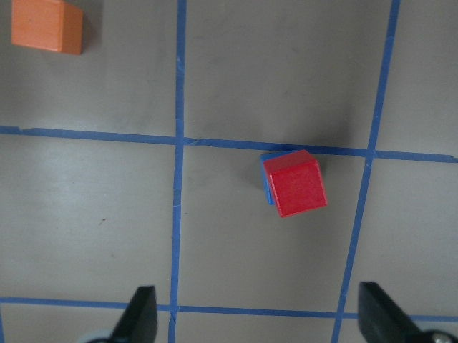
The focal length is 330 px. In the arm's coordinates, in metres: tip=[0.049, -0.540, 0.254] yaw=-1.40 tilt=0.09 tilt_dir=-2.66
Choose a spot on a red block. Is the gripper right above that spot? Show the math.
Red block: pixel (293, 173)
Going straight down, the gripper lands at: (234, 176)
Offset right in the image ≈ 0.054 m
Offset up in the image ≈ 0.022 m
Image right, in the arm's axes = (cos(yaw), sin(yaw)) = (cos(-1.40), sin(-1.40)) = (0.170, -0.985)
Image up, in the arm's axes = (-sin(yaw), cos(yaw)) = (0.985, 0.170)
Move = offset right × image right + offset up × image up = 0.054 × (0.170, -0.985) + 0.022 × (0.985, 0.170) = (0.031, -0.049) m
New position = tip + move = (0.049, -0.540) + (0.031, -0.049) = (0.080, -0.589) m
Distance to move = √(0.031² + (-0.049)²) = 0.058 m
Lined up (within 0.02 m)? 0.058 ≥ 0.02, so no
